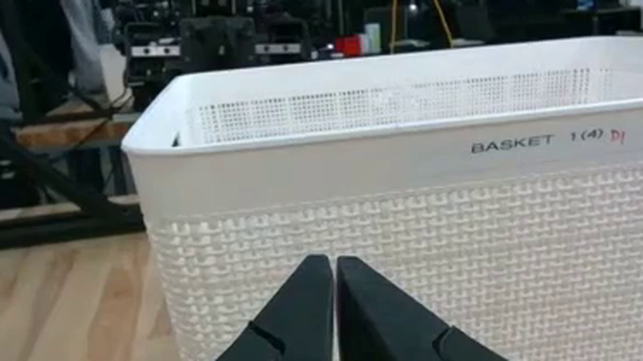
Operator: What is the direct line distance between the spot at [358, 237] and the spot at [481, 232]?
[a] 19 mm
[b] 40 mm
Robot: b
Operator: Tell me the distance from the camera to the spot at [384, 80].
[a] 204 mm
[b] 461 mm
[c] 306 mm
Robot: b
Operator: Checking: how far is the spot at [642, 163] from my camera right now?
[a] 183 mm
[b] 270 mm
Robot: a
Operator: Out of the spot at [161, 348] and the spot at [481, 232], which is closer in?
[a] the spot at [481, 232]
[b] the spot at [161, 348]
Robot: a
